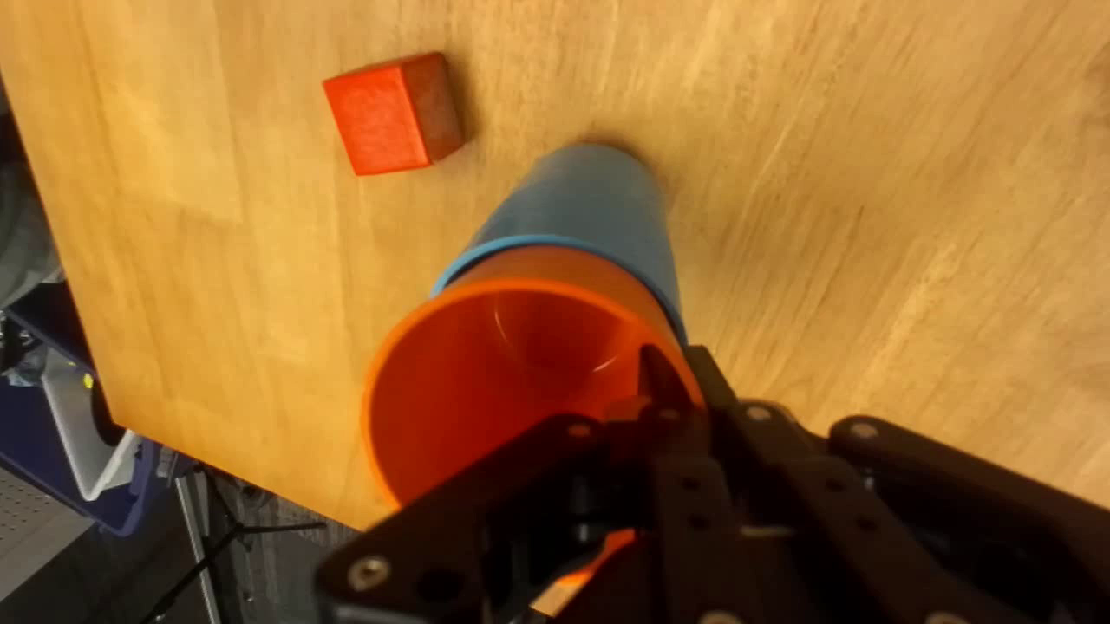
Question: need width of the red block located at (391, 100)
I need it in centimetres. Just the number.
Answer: 4.4

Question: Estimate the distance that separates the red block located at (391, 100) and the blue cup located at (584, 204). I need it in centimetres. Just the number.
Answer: 9.8

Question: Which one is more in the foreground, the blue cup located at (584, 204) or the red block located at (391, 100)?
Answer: blue cup

